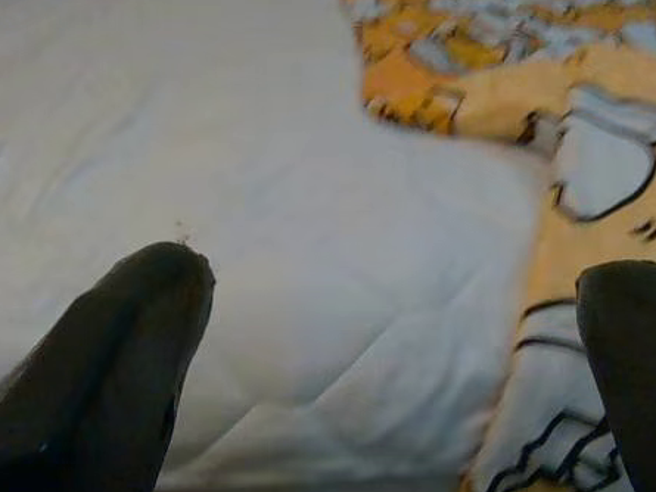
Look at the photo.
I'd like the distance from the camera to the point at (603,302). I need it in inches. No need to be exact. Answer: 4 in
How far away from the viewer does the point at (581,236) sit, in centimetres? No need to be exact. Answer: 45 cm
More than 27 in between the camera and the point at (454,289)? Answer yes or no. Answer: No
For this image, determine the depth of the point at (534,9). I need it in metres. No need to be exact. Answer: 1.01 m
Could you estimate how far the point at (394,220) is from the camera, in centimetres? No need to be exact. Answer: 50 cm
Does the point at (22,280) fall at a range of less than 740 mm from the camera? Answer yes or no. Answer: Yes
